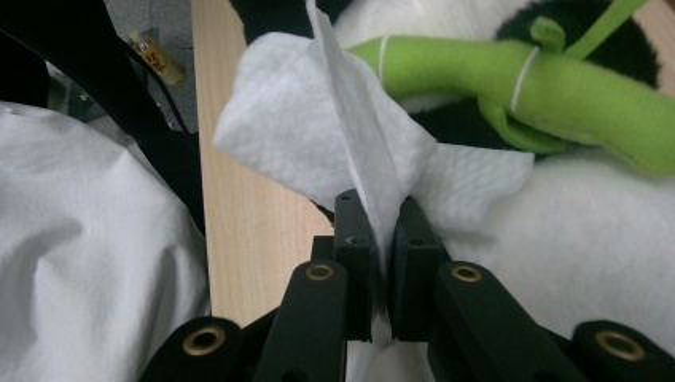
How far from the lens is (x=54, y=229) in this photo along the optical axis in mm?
268

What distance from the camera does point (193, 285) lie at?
0.279 meters

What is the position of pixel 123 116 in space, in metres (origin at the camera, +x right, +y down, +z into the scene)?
(-0.287, -0.101, 0.463)

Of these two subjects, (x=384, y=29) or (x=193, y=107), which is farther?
(x=193, y=107)

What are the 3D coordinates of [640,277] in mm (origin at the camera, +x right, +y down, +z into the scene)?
(133, 37, 150)

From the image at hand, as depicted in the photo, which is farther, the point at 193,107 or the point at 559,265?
the point at 193,107

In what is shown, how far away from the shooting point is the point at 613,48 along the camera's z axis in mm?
207

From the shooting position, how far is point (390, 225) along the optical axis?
0.091m

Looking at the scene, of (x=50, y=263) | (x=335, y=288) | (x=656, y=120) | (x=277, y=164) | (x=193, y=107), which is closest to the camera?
(x=335, y=288)

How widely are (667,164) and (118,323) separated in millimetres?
333

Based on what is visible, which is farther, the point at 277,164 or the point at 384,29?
the point at 384,29

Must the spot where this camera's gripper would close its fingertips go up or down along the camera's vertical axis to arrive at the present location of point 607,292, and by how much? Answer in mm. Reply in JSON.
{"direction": "down", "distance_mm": 36}

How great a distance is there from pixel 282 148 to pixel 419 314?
0.211ft

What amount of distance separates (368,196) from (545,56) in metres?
0.117

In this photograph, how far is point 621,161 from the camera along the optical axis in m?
0.173

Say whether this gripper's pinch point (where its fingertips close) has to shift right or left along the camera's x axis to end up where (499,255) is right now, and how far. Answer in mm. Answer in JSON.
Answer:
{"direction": "right", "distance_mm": 67}

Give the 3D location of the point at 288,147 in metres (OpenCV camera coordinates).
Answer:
(-0.015, -0.014, 0.110)

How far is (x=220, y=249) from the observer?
211mm

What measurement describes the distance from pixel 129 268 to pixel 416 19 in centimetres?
27.8

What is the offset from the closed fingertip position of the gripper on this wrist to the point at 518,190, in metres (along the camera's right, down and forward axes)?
(0.080, -0.009, 0.056)

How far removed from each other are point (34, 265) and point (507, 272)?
31.8 cm

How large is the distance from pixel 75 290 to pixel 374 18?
29.3cm

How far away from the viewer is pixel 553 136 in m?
0.169

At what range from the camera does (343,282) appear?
6.7cm

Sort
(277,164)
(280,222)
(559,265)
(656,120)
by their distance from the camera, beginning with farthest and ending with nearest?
1. (280,222)
2. (559,265)
3. (656,120)
4. (277,164)

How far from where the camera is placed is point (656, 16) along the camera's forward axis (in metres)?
0.211

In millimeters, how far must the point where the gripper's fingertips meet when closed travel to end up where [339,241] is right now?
35
